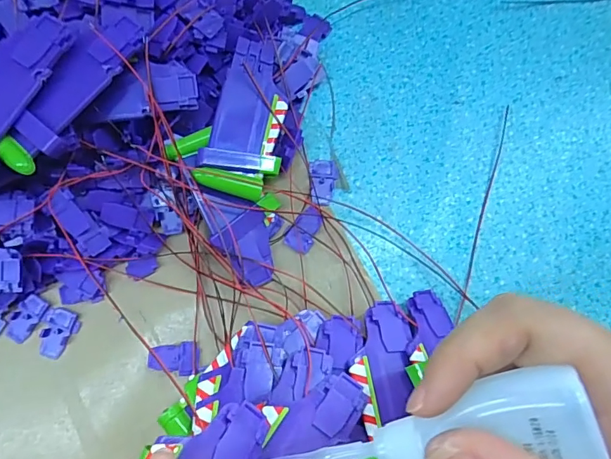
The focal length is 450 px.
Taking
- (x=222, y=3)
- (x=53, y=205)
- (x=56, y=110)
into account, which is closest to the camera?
(x=56, y=110)

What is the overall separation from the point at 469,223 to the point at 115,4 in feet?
0.751

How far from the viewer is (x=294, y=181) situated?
26.6cm

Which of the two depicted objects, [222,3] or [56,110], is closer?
[56,110]

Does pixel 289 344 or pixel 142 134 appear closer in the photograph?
pixel 289 344

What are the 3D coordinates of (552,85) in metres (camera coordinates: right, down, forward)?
(0.155, -0.091, 0.285)

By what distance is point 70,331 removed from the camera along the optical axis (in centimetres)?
25.1

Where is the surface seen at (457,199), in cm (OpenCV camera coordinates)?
(9.0, -1.8, 26.9)

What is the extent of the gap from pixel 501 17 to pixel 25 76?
27.9 cm

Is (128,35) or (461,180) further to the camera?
(461,180)

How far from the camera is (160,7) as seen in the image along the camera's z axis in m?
0.249

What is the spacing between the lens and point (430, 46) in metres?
0.291

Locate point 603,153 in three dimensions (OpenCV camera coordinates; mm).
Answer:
(182, -46, 276)

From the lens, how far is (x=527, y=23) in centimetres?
29.4

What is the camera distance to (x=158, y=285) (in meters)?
0.257

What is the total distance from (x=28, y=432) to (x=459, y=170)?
0.283 m

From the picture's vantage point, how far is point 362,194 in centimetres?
27.1

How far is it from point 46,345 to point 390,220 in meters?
0.205

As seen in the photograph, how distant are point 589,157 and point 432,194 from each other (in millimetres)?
101

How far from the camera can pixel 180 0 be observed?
0.251 meters

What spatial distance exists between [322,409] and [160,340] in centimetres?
10.3

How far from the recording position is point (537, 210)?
270mm

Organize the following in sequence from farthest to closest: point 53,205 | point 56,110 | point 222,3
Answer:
1. point 222,3
2. point 53,205
3. point 56,110
